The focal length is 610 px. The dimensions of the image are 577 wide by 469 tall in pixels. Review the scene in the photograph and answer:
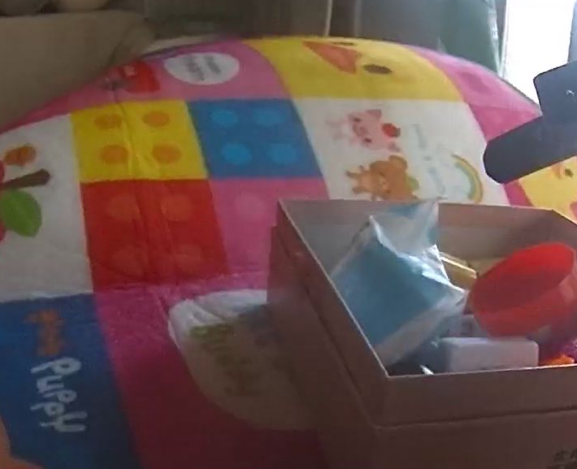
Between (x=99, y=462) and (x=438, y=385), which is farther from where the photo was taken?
(x=99, y=462)

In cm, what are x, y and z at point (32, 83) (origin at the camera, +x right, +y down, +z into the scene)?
(-46.8, -29.6, 104.2)

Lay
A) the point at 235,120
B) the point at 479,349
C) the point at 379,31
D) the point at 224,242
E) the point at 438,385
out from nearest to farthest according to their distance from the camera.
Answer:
the point at 438,385 < the point at 479,349 < the point at 224,242 < the point at 235,120 < the point at 379,31

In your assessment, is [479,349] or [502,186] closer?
[479,349]

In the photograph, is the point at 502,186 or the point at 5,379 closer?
the point at 5,379

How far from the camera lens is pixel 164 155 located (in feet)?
1.510

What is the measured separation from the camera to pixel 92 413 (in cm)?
25.5

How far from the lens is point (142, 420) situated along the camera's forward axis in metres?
0.254

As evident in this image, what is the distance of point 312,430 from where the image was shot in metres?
0.255

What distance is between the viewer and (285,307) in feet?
1.033

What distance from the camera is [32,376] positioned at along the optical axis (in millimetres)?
277

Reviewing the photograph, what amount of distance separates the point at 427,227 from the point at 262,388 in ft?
0.404

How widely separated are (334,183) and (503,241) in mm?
161

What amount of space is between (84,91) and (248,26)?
2.120ft

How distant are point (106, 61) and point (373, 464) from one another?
41.28 inches

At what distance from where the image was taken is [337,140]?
1.746ft

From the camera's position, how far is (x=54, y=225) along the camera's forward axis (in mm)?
391

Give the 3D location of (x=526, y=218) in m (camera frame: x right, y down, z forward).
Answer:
(0.157, -0.015, 0.384)

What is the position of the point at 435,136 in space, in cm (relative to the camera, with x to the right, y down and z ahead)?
(14.1, -9.7, 57.4)

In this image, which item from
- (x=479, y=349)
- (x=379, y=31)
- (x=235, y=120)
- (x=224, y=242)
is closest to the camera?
(x=479, y=349)

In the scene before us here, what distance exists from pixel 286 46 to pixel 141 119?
22.1 cm

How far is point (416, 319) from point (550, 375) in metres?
0.075

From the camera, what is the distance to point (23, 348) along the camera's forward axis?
30.2 cm
